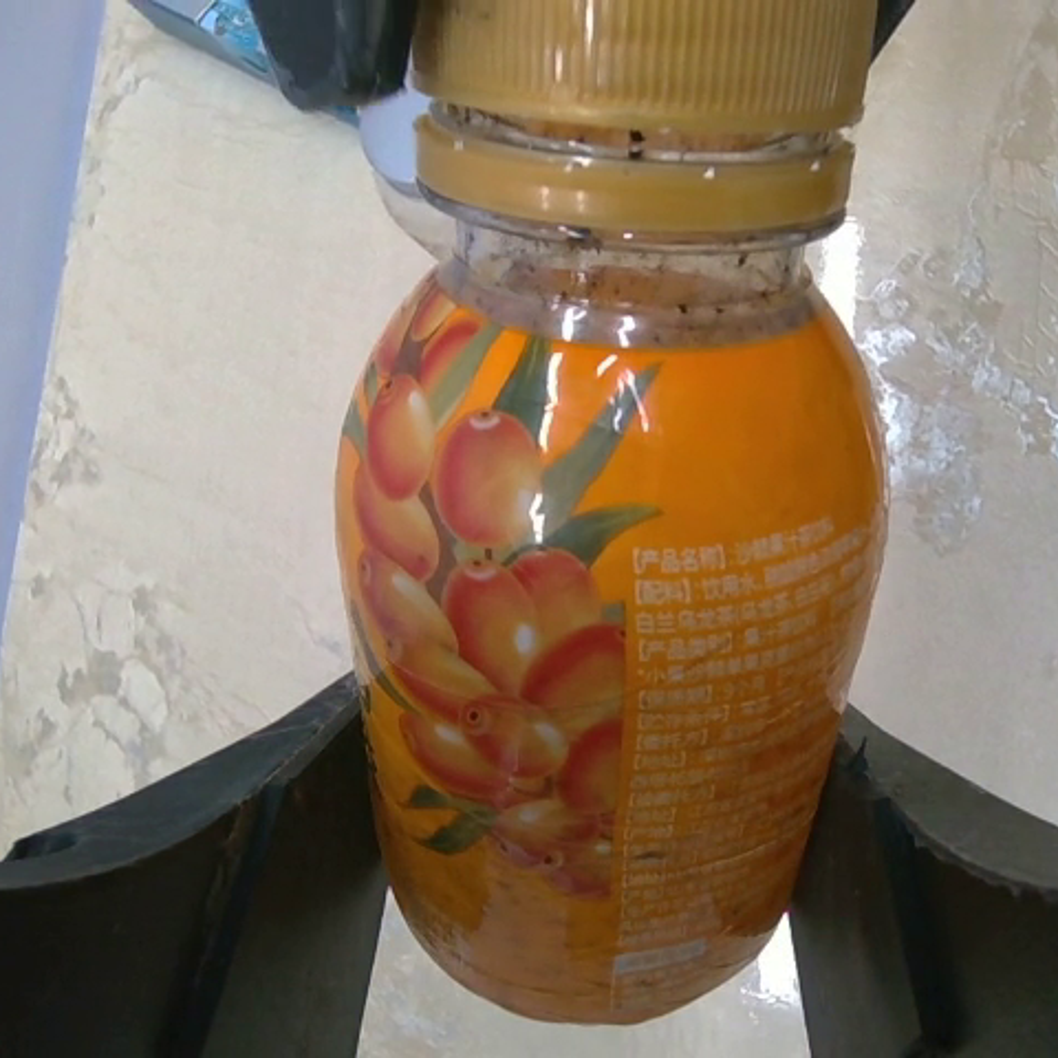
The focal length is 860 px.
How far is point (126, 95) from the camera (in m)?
0.518
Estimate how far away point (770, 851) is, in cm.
9.8
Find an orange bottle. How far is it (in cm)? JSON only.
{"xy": [611, 497], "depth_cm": 7.0}
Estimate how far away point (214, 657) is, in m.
0.447
